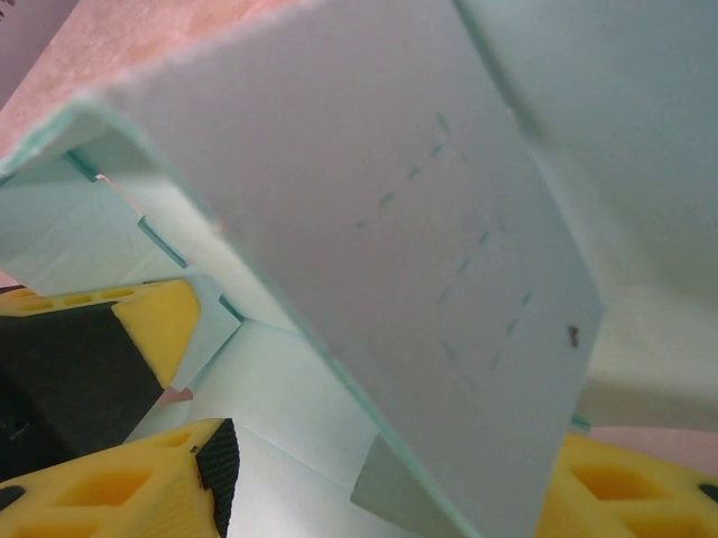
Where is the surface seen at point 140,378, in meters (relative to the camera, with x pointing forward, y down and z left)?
(0.148, 0.035, 0.074)

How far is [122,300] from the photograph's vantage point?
14.3 centimetres

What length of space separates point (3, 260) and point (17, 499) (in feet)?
0.333

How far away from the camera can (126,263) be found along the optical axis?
0.517 feet

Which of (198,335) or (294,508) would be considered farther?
(198,335)

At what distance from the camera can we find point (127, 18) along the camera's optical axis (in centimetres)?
43.1

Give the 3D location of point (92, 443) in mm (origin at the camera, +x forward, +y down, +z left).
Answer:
(140, 54, 85)

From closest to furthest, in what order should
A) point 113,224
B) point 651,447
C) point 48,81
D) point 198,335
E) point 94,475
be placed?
point 94,475 → point 651,447 → point 113,224 → point 198,335 → point 48,81

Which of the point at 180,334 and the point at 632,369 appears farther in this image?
the point at 180,334

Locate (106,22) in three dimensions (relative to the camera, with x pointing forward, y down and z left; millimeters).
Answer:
(451, -260, 262)

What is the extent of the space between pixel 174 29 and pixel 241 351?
0.323 meters

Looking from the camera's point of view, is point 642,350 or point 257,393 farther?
point 257,393

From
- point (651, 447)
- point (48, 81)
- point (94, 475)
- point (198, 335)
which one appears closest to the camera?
point (94, 475)

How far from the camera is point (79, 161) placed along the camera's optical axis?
136mm

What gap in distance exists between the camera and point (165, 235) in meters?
0.160

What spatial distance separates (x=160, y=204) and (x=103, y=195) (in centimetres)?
2.1

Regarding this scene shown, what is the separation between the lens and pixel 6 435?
5.11 inches

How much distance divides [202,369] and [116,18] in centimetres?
43.1

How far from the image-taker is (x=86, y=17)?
48.4 centimetres

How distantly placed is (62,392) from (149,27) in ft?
1.264

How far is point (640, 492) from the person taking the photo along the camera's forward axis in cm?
6.6

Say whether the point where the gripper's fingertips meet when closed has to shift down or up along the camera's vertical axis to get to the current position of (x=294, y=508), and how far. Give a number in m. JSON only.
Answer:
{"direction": "down", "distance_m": 0.048}

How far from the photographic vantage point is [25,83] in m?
0.482

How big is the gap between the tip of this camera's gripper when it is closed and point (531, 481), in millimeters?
40

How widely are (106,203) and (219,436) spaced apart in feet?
0.327

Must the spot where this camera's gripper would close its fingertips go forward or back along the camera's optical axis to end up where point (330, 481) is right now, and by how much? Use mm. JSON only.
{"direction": "forward", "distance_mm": 59}

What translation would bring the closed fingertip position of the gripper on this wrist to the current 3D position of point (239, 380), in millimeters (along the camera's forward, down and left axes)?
(90, 9, 50)
